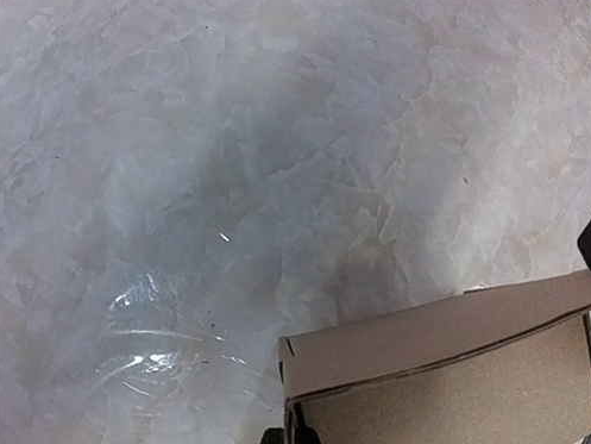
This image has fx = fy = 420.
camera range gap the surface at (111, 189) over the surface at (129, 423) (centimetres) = 3.1
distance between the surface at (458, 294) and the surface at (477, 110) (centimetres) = 13.0
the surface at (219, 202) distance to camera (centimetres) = 23.1
